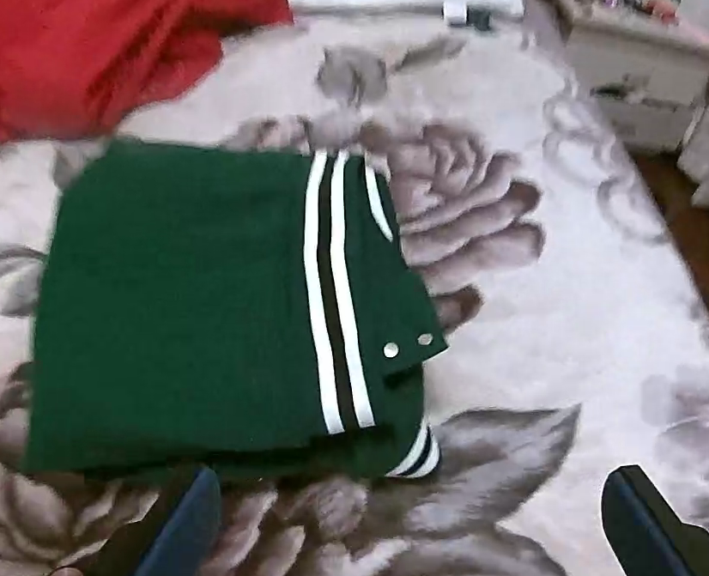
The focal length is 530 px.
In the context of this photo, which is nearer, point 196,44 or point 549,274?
point 549,274

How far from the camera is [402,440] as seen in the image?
0.438 meters

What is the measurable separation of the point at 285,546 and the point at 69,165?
622 millimetres

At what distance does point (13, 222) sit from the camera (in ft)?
2.110

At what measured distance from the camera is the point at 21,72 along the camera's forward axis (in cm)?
71.1

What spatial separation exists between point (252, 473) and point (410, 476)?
0.460 ft

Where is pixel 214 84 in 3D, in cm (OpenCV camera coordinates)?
(-23.5, -33.5, 81.2)

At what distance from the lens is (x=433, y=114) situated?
2.521ft

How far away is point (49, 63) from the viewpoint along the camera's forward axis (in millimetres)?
733

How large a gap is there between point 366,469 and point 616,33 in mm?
1175

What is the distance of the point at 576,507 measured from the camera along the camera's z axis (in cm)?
43.6

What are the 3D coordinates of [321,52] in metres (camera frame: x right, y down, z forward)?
(-0.065, -0.412, 0.868)

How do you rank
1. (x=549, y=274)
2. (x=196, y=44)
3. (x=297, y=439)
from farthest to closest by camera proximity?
(x=196, y=44) → (x=549, y=274) → (x=297, y=439)

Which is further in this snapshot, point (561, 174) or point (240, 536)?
point (561, 174)

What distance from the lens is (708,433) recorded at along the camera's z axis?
18.91 inches

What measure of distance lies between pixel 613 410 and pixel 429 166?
1.284ft

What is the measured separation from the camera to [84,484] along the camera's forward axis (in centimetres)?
44.4

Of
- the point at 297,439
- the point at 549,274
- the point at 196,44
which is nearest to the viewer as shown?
the point at 297,439

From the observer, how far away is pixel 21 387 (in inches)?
19.71

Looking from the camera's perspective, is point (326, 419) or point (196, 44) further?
point (196, 44)

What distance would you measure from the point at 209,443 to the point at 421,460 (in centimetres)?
18.5

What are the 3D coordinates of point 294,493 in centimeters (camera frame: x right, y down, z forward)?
(-5.6, 18.1, 44.8)

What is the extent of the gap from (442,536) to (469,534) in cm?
2.5
